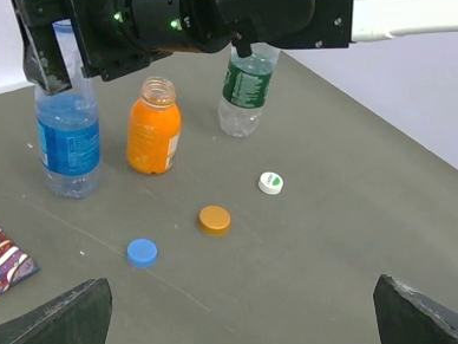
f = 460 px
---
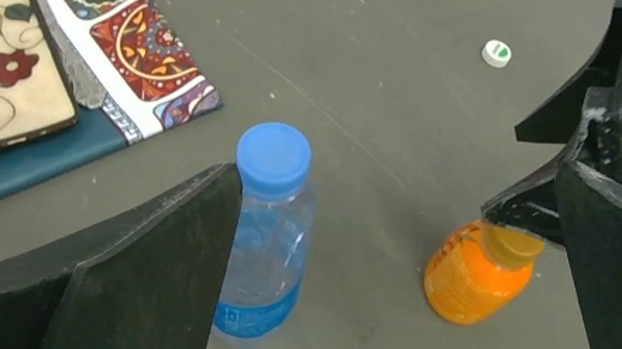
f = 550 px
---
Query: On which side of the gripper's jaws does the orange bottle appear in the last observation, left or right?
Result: right
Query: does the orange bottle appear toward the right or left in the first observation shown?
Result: left
